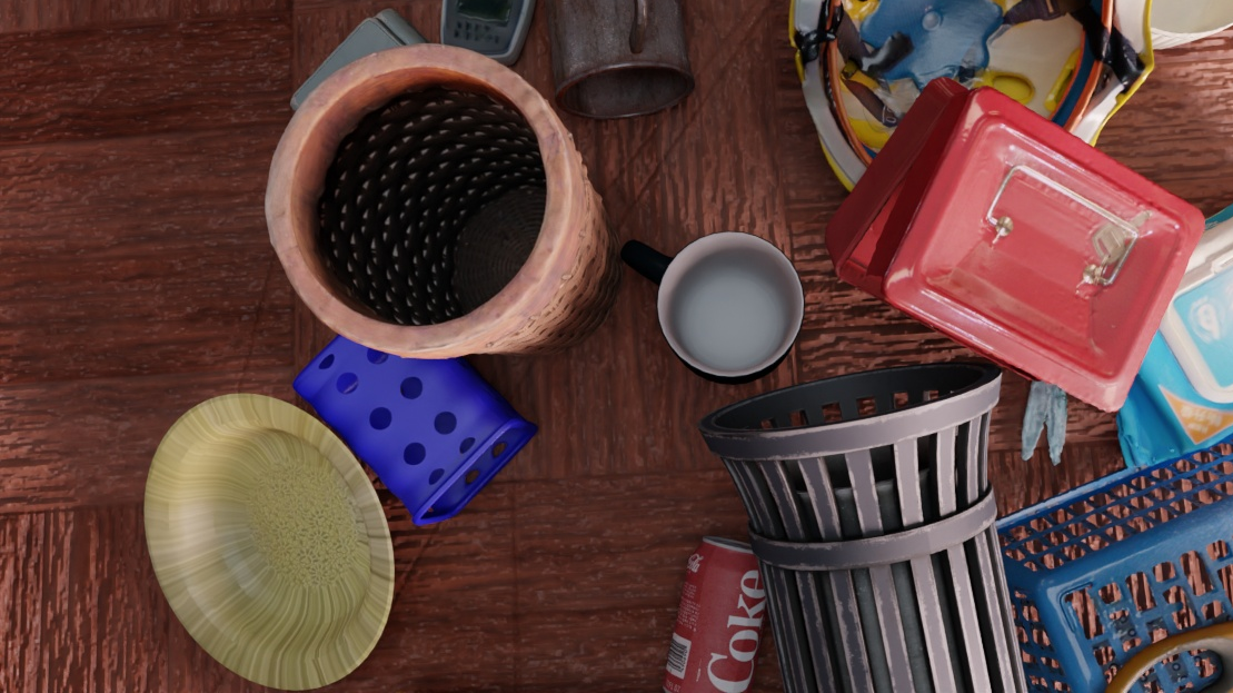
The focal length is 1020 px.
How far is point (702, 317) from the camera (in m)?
0.59
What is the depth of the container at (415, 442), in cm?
63.0
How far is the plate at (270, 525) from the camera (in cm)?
62.8
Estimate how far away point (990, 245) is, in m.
0.51
